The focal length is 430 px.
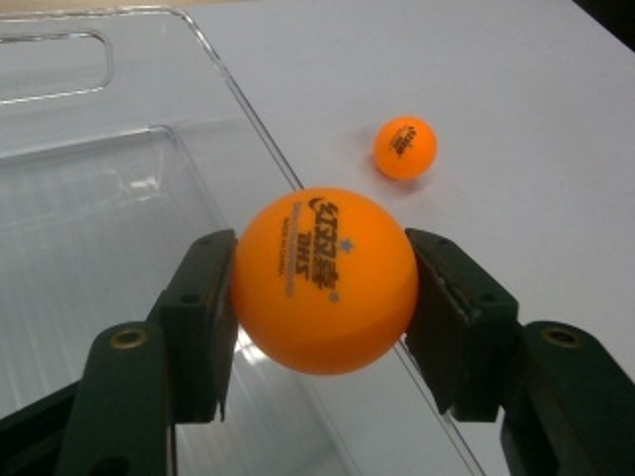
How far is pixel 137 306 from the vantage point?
0.194 meters

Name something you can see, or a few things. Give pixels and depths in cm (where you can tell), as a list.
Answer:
- clear plastic bin (36,246)
- orange ping-pong ball (324,280): 6.7 cm

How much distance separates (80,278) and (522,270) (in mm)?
263

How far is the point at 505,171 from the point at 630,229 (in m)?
0.109

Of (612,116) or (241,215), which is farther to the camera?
(612,116)

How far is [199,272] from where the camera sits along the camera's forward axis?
80 mm

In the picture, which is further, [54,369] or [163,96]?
[163,96]

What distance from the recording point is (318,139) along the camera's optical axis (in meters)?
0.295

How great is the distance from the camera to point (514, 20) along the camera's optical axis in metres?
0.493

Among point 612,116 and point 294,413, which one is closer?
point 294,413

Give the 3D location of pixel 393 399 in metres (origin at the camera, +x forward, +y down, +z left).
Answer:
(0.215, 0.079, -0.037)

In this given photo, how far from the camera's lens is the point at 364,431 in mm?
202

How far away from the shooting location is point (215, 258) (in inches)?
3.34

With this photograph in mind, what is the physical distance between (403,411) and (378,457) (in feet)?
0.086

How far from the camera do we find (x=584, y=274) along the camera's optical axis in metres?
0.309

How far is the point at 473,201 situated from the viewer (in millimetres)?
312

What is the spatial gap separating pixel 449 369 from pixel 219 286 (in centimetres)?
4.3

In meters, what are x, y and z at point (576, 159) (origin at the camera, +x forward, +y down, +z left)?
(0.382, -0.066, -0.217)
